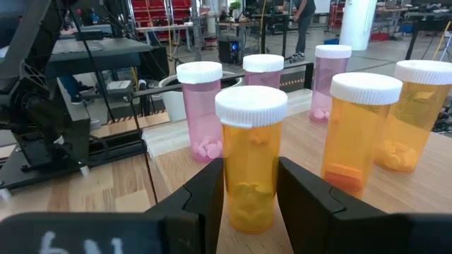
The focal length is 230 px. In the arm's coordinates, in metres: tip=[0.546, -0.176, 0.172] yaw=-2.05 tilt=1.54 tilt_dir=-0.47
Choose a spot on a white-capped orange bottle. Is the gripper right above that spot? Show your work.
White-capped orange bottle: pixel (251, 166)
Going straight down, the gripper lands at: (250, 166)
Gap right in the picture ≈ -0.001 m
Gap up in the picture ≈ -0.016 m
Picture right, in the arm's axes = (cos(yaw), sin(yaw)) = (cos(-2.05), sin(-2.05)) = (-0.461, -0.887)
Picture up, in the arm's axes = (-sin(yaw), cos(yaw)) = (0.887, -0.461)
Move = gap right × picture right + gap up × picture up = -0.001 × (-0.461, -0.887) + (-0.016) × (0.887, -0.461) = (-0.014, 0.008) m
Goal = tip + move = (0.546, -0.176) + (-0.014, 0.008) = (0.532, -0.168) m
Length of the move = √((-0.014)² + 0.008²) = 0.016 m
Lined up (within 0.02 m)? 0.016 < 0.02, so yes
